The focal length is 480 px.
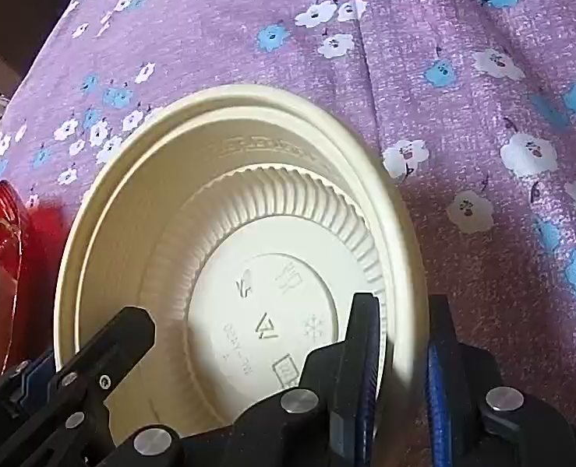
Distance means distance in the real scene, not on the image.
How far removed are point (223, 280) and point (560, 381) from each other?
127 mm

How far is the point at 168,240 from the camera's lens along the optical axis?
189 millimetres

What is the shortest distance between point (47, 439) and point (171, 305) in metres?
0.086

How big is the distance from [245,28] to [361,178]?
8.58 inches

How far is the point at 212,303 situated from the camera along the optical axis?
7.28 inches

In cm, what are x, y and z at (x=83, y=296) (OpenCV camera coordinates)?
(-8.1, 2.6, 17.6)

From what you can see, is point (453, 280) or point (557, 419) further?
point (453, 280)

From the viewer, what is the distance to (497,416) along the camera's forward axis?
0.238 feet

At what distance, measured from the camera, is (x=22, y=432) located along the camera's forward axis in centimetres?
11.9

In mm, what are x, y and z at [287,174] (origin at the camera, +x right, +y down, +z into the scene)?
(0, -20, 165)

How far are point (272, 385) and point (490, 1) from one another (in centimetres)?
20.1

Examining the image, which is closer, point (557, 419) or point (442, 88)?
point (557, 419)

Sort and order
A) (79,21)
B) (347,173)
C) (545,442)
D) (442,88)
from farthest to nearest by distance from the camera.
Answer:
1. (79,21)
2. (442,88)
3. (347,173)
4. (545,442)

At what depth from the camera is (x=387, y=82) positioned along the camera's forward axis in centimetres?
21.6

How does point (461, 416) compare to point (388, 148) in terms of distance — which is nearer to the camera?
point (461, 416)

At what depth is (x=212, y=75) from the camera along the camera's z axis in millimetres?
294

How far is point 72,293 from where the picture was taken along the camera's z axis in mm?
174

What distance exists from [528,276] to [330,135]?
0.293 ft

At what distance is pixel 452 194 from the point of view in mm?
180

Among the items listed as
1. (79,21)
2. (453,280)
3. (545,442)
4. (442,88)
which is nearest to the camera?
(545,442)

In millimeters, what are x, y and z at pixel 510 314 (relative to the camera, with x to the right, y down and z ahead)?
(76, 30, 152)

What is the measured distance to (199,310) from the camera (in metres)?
0.188

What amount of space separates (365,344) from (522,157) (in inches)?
3.39
